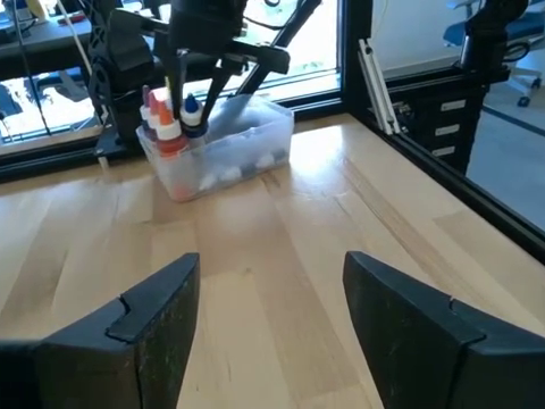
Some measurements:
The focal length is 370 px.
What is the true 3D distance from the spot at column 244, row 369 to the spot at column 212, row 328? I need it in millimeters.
42 millimeters
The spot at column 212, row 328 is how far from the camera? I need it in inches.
11.5 inches
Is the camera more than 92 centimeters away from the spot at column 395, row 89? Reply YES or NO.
NO
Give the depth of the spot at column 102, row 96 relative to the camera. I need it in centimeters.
52.6 centimeters
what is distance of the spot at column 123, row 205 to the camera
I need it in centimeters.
44.8 centimeters
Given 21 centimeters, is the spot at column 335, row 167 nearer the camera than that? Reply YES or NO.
NO
